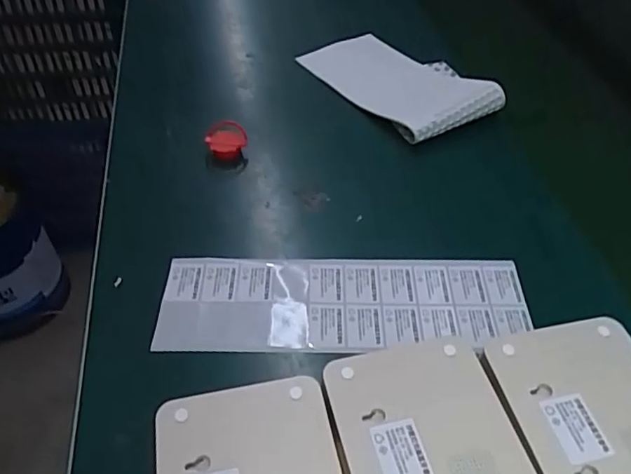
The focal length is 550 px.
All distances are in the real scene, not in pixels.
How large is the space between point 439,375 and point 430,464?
0.06 metres

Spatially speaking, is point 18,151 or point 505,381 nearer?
point 505,381

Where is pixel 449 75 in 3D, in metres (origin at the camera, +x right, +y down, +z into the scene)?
(0.170, -0.204, 0.700)

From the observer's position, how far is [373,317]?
1.469 feet

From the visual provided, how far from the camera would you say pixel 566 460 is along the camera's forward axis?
32.0 centimetres

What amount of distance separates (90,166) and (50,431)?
0.55 m

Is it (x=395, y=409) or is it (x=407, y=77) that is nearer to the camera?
(x=395, y=409)

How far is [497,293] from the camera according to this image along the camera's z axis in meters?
0.46

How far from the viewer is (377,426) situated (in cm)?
33.3

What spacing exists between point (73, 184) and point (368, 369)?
1.08 meters

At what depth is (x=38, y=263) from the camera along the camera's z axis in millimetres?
1186

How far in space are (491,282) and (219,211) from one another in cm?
31.7

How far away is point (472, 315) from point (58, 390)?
0.93 meters

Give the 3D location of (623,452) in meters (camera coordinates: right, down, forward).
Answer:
(0.180, 0.126, 0.323)

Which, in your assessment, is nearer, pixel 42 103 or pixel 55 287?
pixel 42 103

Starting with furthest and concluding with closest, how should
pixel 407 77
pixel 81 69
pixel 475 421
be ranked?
pixel 81 69 → pixel 407 77 → pixel 475 421

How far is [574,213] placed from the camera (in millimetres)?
632

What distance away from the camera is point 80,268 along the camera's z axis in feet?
4.49

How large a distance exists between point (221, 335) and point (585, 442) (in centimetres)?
25.6

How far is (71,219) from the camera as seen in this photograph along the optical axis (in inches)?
51.45

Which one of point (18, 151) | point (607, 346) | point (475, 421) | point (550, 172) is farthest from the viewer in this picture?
point (18, 151)

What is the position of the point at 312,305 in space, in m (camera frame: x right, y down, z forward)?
(-0.003, 0.056, 0.455)

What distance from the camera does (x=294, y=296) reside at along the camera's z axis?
46.4 centimetres
